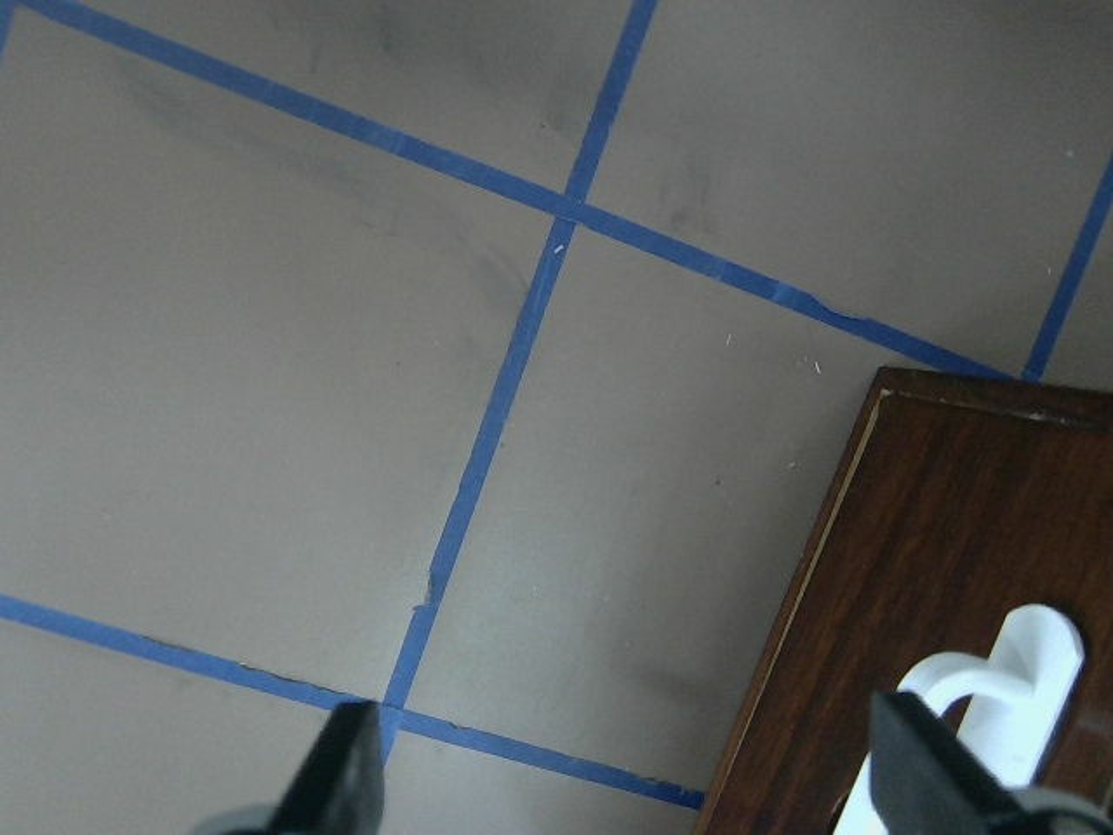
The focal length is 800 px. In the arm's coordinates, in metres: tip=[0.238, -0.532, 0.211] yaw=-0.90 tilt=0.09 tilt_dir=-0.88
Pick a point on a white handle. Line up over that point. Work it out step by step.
White handle: at (1018, 686)
Going straight down, the gripper lands at: (544, 503)
Error right in the image ≈ 0.122 m
Error up in the image ≈ -0.025 m
Image right, in the arm's axes = (cos(yaw), sin(yaw)) = (cos(-0.90), sin(-0.90)) = (0.622, -0.783)
Image up, in the arm's axes = (-sin(yaw), cos(yaw)) = (0.783, 0.622)
Move = error right * image right + error up * image up = 0.122 * (0.622, -0.783) + (-0.025) * (0.783, 0.622) = (0.056, -0.111) m
Goal = tip + move = (0.238, -0.532) + (0.056, -0.111) = (0.294, -0.643) m
Distance to move = sqrt(0.056^2 + (-0.111)^2) = 0.124 m
Lined up before the move (within 0.02 m)? 0.124 >= 0.02, so no
